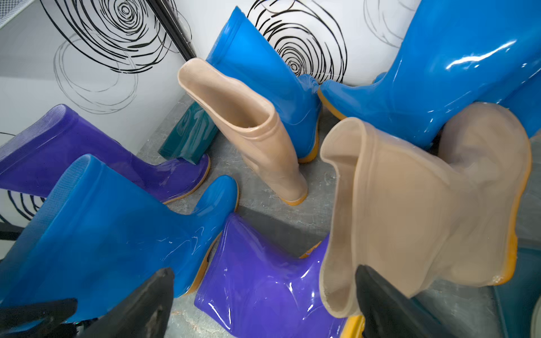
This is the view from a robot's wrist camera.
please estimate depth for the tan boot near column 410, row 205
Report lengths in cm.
17.0 centimetres.

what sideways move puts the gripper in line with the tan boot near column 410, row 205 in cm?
13.0 centimetres to the right.

